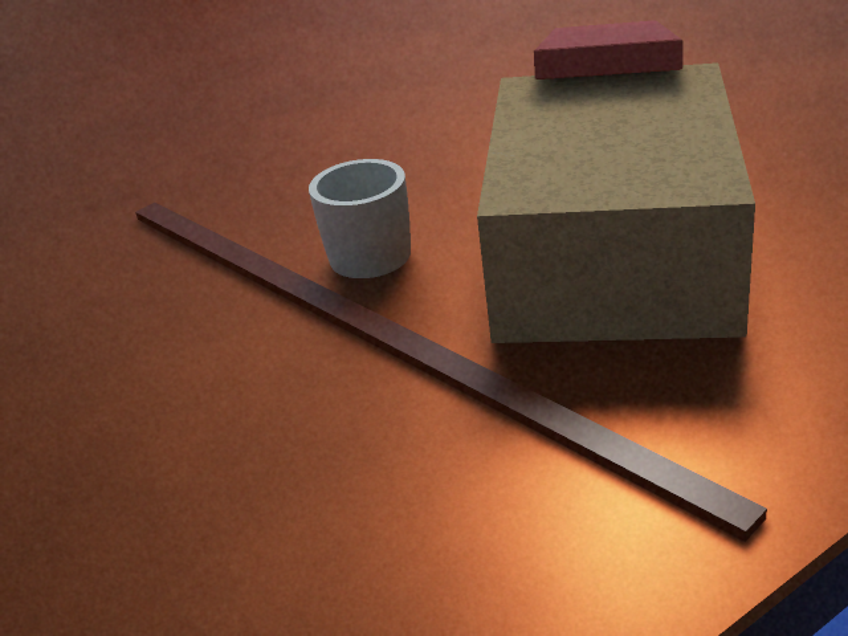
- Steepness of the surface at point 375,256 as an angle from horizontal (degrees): 85°
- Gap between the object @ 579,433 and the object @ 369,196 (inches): 0.5 in
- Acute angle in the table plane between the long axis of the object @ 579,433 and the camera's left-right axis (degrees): 45°
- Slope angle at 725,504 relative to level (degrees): 0°
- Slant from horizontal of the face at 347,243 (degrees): 86°
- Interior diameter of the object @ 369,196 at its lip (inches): 1.2 in
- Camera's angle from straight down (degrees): 55°
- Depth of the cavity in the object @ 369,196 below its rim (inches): 1.1 in
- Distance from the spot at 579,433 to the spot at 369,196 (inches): 5.8 in
